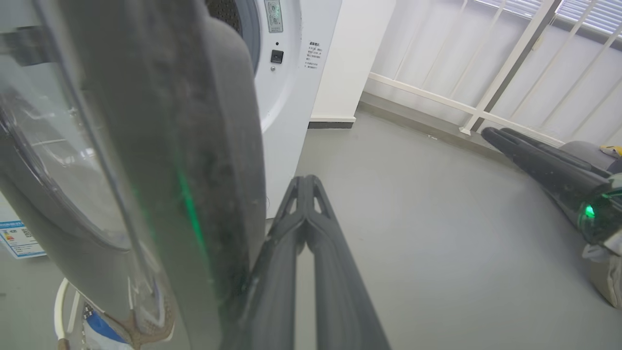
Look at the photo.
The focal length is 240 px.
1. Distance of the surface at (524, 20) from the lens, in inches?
52.1
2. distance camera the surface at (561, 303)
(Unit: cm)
74.3
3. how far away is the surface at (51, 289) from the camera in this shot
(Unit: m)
0.461
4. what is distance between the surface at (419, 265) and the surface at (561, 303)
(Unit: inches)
20.3
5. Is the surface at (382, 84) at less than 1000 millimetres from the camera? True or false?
false
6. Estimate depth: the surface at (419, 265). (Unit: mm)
753
